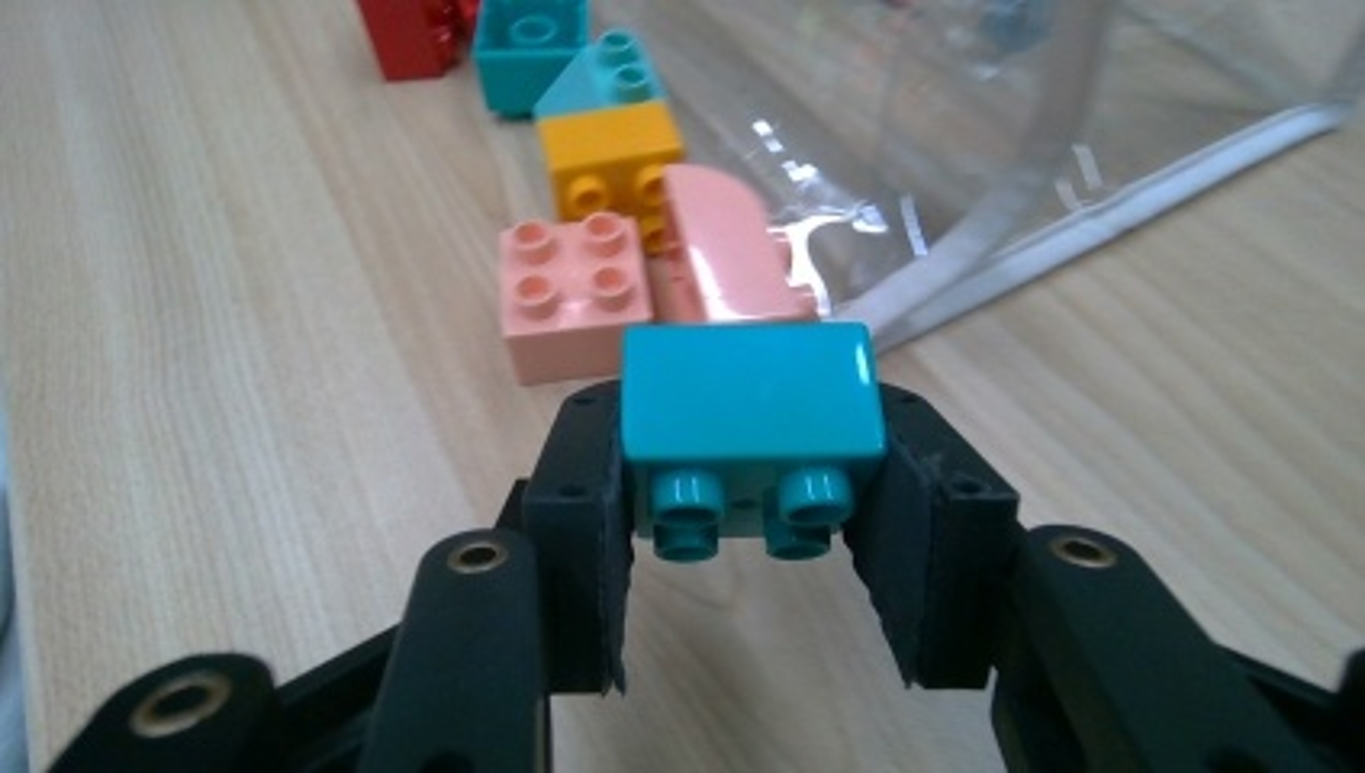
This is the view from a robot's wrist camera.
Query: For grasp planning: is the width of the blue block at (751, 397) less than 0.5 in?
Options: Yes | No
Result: No
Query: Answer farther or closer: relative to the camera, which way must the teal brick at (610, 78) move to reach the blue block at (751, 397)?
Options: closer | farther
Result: closer
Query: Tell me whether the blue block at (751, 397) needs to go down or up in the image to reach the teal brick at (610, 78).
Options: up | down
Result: up
